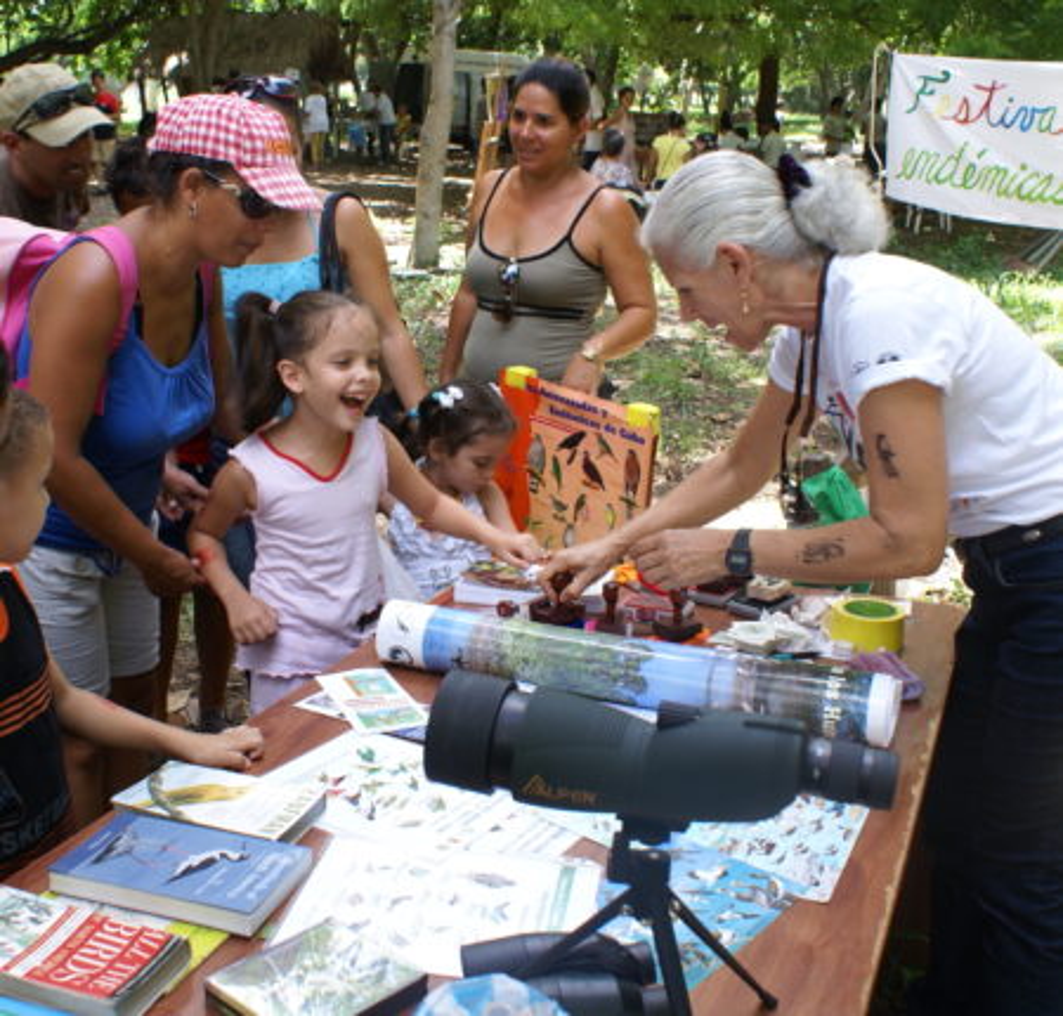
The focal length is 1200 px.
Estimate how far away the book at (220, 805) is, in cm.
163.4
